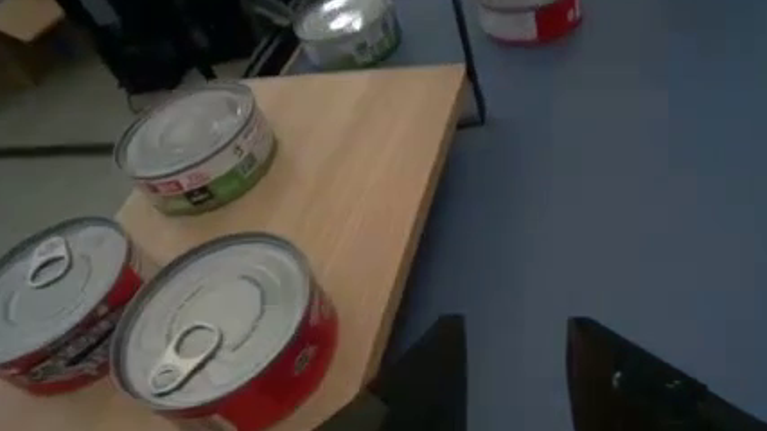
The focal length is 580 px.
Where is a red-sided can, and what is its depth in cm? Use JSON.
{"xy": [229, 324], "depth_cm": 23.7}
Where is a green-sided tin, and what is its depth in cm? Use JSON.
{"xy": [198, 148], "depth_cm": 31.9}
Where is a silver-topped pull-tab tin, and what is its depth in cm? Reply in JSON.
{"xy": [49, 264], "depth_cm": 28.6}
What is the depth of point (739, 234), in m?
0.299
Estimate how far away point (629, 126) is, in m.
0.369
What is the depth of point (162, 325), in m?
0.243
